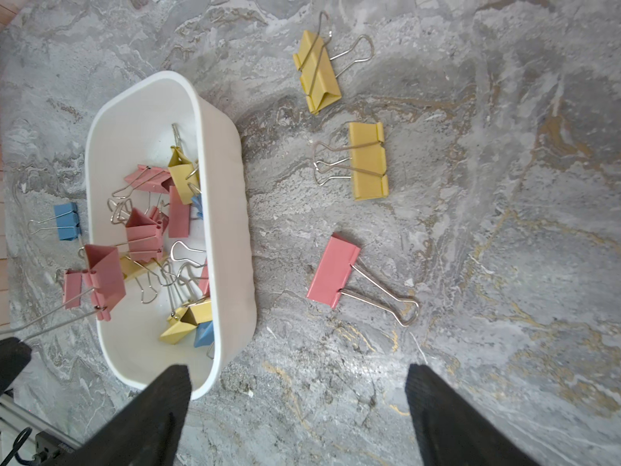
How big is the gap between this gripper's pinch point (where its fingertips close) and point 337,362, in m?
0.135

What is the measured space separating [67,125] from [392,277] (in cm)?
52.0

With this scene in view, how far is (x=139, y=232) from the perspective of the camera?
251 millimetres

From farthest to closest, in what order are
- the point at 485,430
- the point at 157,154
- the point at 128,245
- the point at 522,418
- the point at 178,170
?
the point at 157,154 > the point at 128,245 > the point at 178,170 > the point at 522,418 > the point at 485,430

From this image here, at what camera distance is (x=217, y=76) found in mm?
262

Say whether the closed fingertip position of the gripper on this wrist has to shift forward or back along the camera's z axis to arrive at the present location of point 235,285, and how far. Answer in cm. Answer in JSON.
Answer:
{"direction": "forward", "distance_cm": 11.2}

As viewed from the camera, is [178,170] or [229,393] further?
[229,393]

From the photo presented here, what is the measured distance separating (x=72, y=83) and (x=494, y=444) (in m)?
0.580

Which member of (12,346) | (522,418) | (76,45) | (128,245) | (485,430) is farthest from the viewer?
(76,45)

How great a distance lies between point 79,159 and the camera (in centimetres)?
37.9

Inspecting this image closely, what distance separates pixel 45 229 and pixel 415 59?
59.4 centimetres

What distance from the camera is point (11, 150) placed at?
1.590 feet

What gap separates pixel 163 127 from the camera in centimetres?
27.6

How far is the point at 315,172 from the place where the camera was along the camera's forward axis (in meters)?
0.221

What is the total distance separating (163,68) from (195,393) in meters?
0.321

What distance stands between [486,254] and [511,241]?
0.015 metres

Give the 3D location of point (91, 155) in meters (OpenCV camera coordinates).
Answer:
(-0.221, -0.072, 0.252)

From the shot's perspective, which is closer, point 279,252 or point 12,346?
point 12,346

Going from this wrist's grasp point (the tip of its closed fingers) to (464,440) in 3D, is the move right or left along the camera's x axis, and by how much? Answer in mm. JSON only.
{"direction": "right", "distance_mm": 45}

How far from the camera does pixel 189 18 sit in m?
0.276

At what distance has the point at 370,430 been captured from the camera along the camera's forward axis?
208 mm

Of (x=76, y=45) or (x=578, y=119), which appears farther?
(x=76, y=45)

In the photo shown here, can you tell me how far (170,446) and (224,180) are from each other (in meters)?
0.165

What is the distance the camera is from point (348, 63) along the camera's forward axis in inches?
8.13

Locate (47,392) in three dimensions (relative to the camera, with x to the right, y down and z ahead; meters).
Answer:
(-0.460, 0.261, 0.438)

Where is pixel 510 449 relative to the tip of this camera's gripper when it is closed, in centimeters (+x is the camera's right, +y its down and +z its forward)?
(5.1, -0.2, -3.2)

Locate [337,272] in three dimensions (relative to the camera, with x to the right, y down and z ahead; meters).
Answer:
(0.020, 0.028, 0.204)
